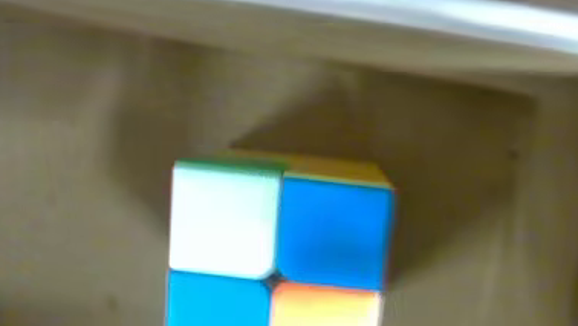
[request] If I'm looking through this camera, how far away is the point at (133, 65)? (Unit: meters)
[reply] Around 0.163 meters.
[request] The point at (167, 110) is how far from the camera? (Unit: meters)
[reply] 0.164 meters, roughly.
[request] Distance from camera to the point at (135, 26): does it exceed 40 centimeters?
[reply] nope
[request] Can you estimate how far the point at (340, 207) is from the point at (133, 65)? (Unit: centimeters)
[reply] I get 9.0 centimeters.
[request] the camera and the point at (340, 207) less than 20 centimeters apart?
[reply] yep
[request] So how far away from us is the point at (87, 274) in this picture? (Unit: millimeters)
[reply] I'd estimate 174 millimeters.
